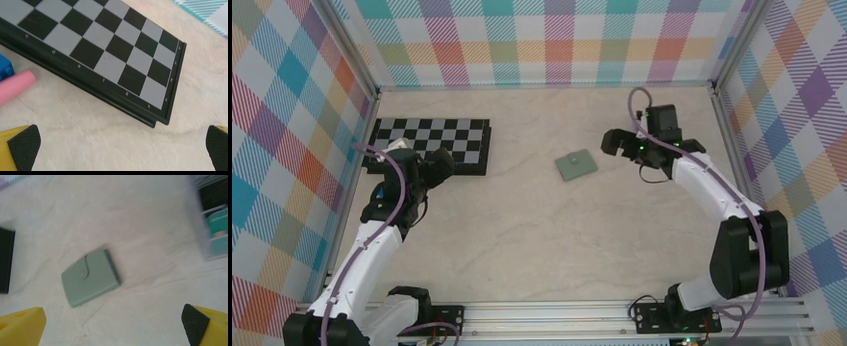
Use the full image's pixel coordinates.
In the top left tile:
Which way is the pink cylinder located at <6, 91> from the fingertips, left or right, and how far? I need it in centimetres.
14.0 to the left

Would the gripper still be short of the pink cylinder located at <6, 91> after advancing 6 cm in the direction it points?
yes

